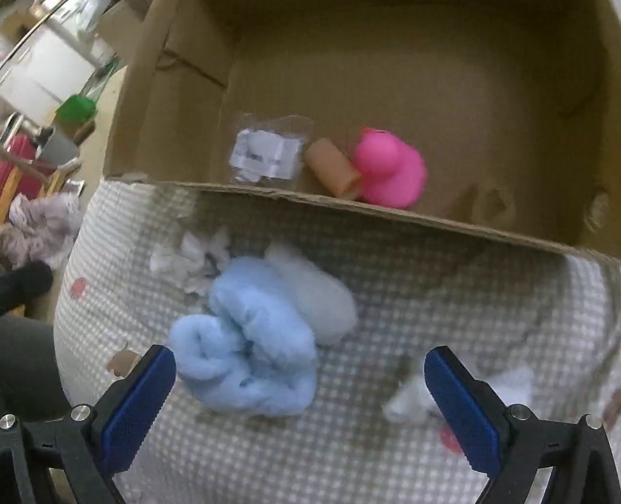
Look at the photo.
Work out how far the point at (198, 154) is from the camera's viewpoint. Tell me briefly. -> 8.7 in, roughly.
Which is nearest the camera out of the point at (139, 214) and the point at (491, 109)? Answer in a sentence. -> The nearer one is the point at (491, 109).
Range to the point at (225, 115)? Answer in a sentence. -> The point at (225, 115) sits about 9.0 in away.
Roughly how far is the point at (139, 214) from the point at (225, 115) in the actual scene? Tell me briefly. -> Somewhere around 4.4 in.
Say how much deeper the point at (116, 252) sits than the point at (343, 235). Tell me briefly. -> About 2.4 in further away.
